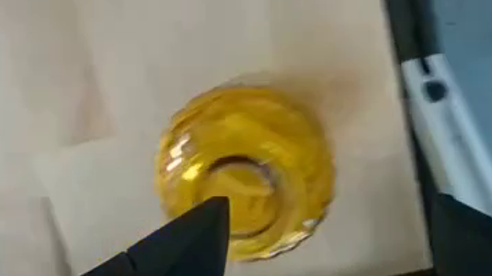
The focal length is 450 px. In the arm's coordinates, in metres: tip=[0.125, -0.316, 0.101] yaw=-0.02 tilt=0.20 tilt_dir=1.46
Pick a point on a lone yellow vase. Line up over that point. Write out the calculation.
Lone yellow vase: at (246, 169)
Going straight down, the gripper lands at: (325, 185)
Error right in the picture ≈ -0.024 m
Error up in the picture ≈ 0.007 m
Picture right, in the arm's axes = (cos(yaw), sin(yaw)) = (cos(-0.02), sin(-0.02)) = (1.000, -0.020)
Picture up, in the arm's axes = (-sin(yaw), cos(yaw)) = (0.020, 1.000)
Move = error right × picture right + error up × picture up = -0.024 × (1.000, -0.020) + 0.007 × (0.020, 1.000) = (-0.024, 0.007) m
Goal = tip + move = (0.125, -0.316) + (-0.024, 0.007) = (0.101, -0.309) m
Length of the move = √((-0.024)² + 0.007²) = 0.025 m
Lined up before moving (within 0.02 m)? 0.025 ≥ 0.02, so no
